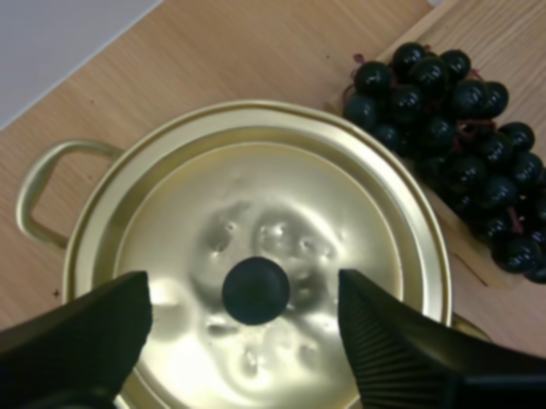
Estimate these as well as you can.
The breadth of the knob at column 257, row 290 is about 28 mm.
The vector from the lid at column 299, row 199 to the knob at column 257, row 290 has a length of 45 mm.
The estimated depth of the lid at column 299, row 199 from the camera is 151 mm.
